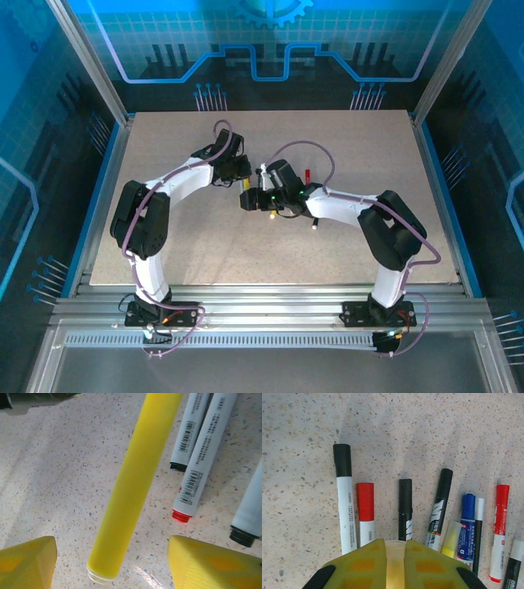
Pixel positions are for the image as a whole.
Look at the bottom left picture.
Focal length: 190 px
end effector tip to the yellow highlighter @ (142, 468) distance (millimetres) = 41
